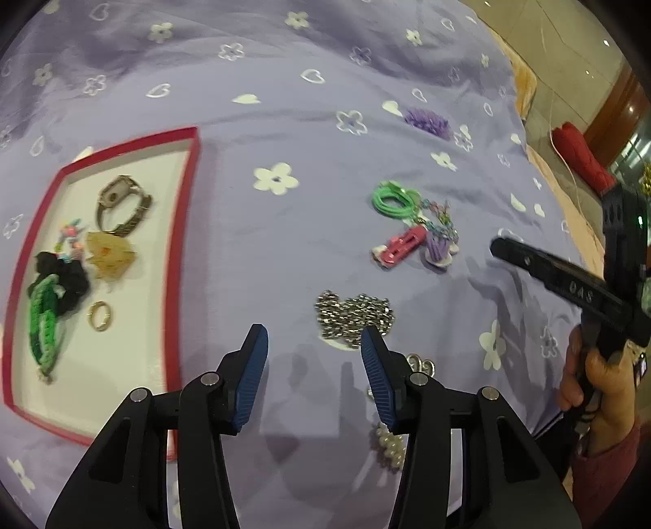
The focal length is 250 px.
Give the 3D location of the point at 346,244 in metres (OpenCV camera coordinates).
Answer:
(0.027, -0.019, 0.206)

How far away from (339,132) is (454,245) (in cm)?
18.8

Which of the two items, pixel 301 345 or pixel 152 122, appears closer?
pixel 301 345

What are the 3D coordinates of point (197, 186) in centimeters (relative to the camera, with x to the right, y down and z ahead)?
(-10.9, -7.6, 20.8)

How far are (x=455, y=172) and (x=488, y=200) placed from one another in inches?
2.46

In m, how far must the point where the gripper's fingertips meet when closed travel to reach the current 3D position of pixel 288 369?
0.039

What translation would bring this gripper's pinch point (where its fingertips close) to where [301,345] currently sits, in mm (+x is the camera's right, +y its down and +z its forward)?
(-8, 17, 29)

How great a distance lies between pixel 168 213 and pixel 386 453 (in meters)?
0.249

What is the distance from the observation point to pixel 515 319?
0.186 m

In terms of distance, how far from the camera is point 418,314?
0.604ft

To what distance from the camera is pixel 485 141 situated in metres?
0.465

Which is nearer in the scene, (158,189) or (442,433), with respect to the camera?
(442,433)

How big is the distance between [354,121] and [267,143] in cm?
12.7

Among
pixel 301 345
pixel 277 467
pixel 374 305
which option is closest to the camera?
pixel 277 467

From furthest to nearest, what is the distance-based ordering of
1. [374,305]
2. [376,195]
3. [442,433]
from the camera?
[376,195], [374,305], [442,433]

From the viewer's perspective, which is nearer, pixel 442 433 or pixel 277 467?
pixel 442 433

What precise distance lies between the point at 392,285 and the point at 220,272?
0.133m

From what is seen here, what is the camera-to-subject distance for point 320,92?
1.028ft

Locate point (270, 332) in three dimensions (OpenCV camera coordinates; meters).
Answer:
(-0.029, 0.043, 0.160)

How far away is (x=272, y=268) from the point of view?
0.184 meters

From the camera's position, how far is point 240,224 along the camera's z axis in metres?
0.197

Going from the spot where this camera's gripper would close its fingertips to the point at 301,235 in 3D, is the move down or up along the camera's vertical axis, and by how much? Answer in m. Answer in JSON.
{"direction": "up", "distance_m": 0.060}

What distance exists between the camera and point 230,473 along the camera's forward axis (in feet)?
0.347

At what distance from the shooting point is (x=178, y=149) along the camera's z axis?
226 mm

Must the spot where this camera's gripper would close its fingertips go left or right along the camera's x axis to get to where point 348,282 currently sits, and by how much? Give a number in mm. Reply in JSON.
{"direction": "right", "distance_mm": 26}

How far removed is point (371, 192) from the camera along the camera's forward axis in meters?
0.240

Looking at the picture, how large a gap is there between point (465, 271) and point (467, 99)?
20.53 inches
